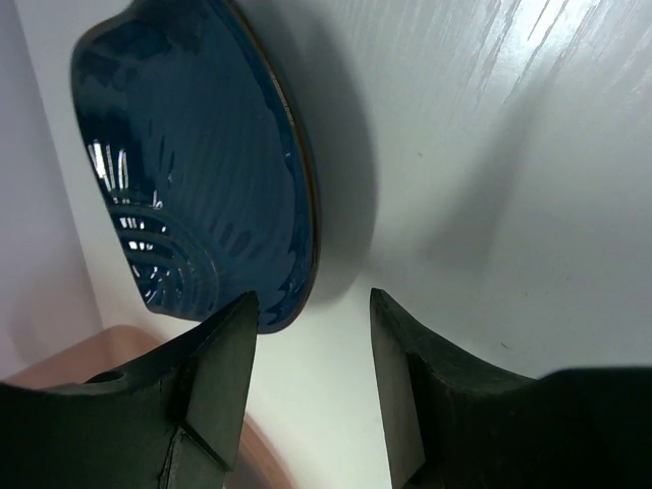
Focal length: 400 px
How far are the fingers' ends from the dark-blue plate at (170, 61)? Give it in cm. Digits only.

10.4

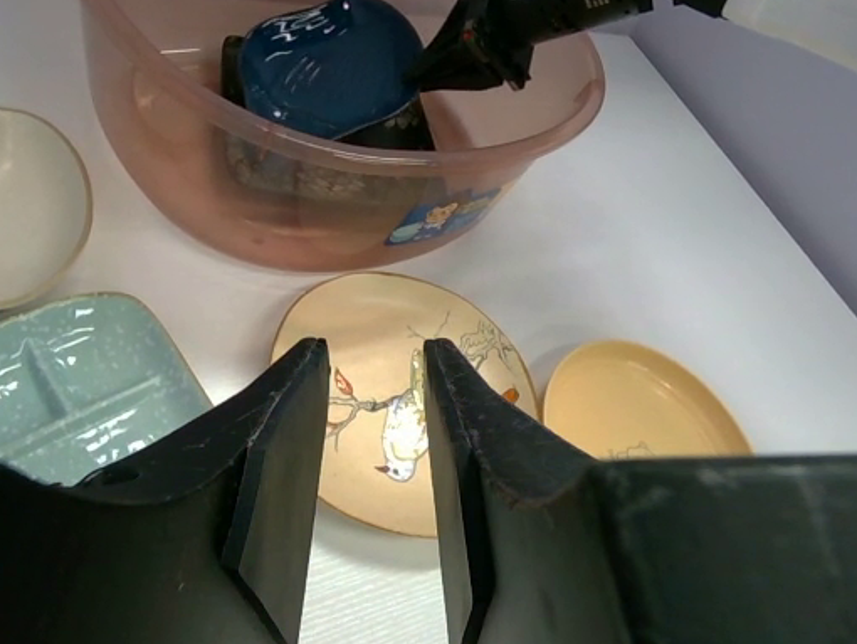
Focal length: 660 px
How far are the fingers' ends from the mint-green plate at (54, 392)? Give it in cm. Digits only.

30.1

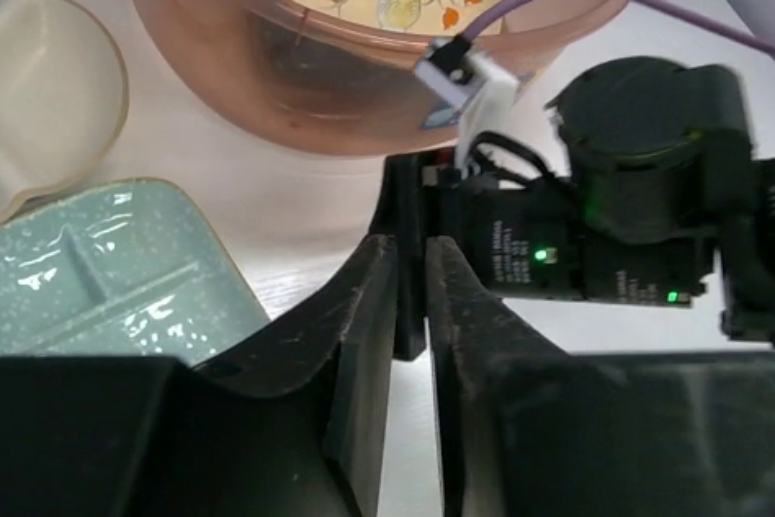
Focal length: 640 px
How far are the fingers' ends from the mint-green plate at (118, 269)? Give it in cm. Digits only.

29.5

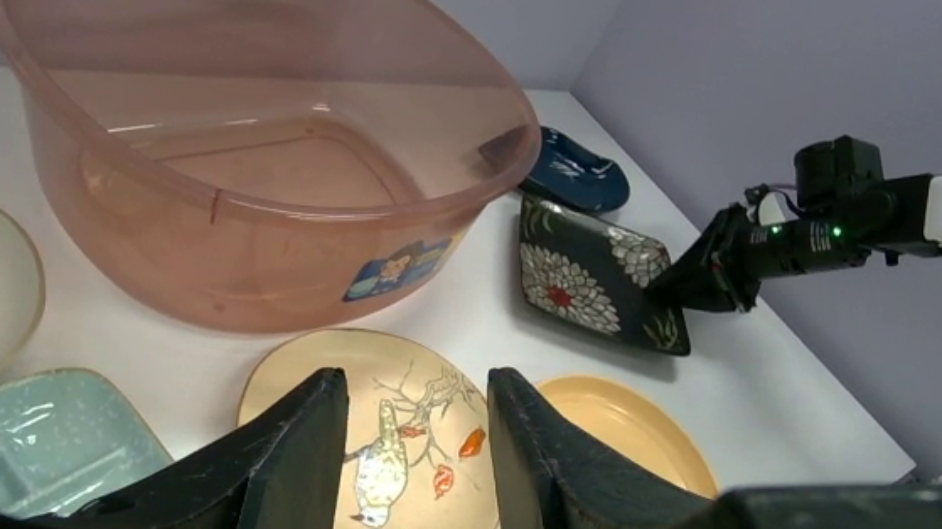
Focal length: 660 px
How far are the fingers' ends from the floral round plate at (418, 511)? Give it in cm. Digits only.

33.7

